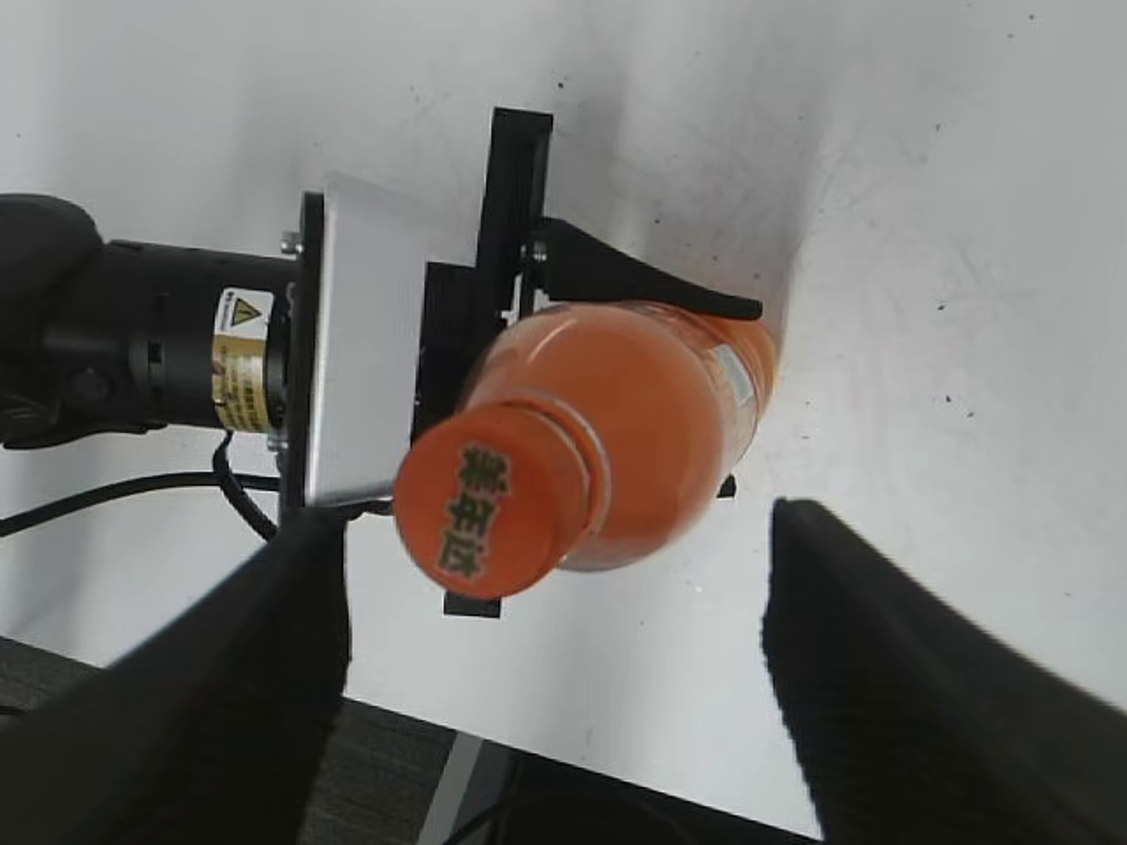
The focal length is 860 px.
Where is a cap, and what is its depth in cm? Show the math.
Location: (495, 483)
Edge pixels: (412, 556), (572, 442)
Apparent size = sqrt((572 - 412)^2 + (556 - 442)^2) = 196 px
Real size ≈ 3.1 cm
Depth = focal length * real size / apparent size = 860 * 3.1 / 196 = 13.6 cm
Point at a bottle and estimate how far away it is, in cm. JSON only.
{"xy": [604, 421], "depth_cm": 15.9}
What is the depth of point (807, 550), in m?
0.10
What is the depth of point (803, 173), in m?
0.34
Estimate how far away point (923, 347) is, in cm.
33.1
